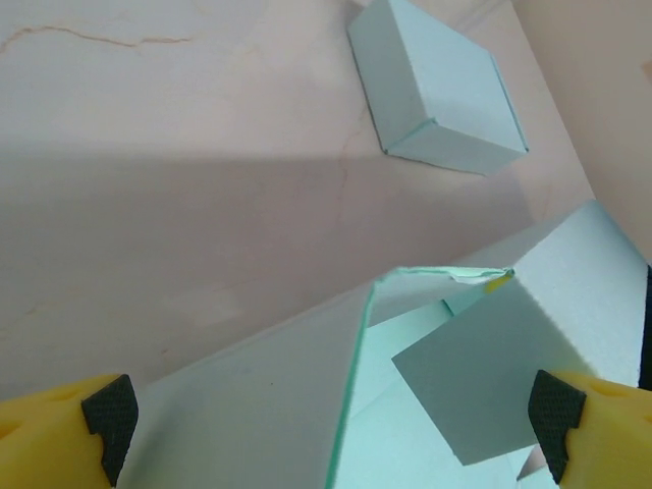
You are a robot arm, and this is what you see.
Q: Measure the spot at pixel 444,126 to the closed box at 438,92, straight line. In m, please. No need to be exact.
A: 0.03 m
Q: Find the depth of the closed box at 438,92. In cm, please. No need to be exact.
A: 26 cm
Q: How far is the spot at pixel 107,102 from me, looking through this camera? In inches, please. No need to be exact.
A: 6 in
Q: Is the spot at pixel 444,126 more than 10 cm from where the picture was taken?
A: Yes
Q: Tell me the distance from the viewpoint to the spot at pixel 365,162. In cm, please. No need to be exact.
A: 26 cm
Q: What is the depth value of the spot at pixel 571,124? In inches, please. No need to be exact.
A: 27 in
